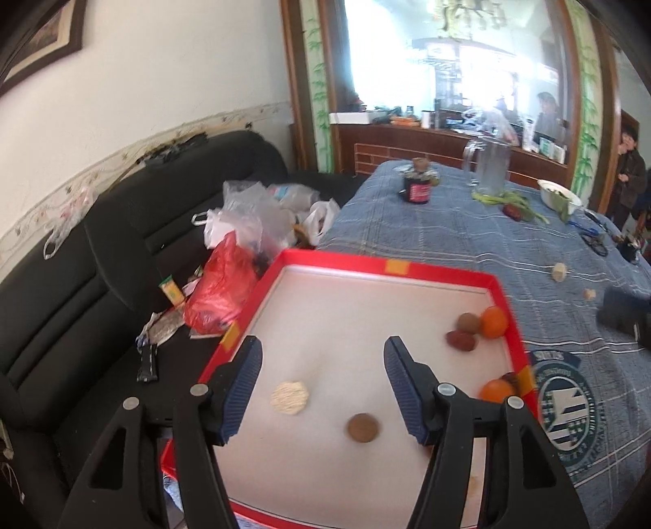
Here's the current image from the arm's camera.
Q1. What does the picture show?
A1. Black gripper jaws reach over a red-edged white board holding small round items, beside a black sofa with plastic bags and a table with a blue cloth, with a large mirror behind.

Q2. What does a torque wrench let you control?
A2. how tightly a bolt is turned

Q3. Say the depth of the dark jar at x=417, y=189. Answer in centimetres. Leave out the unit.
A3. 44.2

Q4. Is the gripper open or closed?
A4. open

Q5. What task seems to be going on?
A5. A gripper seems to be picking up or sorting small round items on a red-edged white board.

